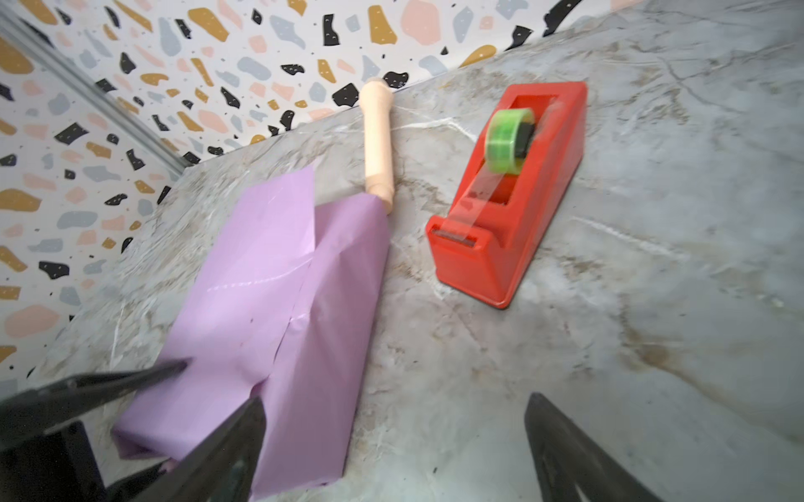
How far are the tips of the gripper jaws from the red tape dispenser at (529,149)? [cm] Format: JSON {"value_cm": 17}
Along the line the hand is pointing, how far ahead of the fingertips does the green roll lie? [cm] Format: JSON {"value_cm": 13}
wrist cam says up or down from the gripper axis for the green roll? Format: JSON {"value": "up"}
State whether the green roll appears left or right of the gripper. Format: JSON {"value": "right"}
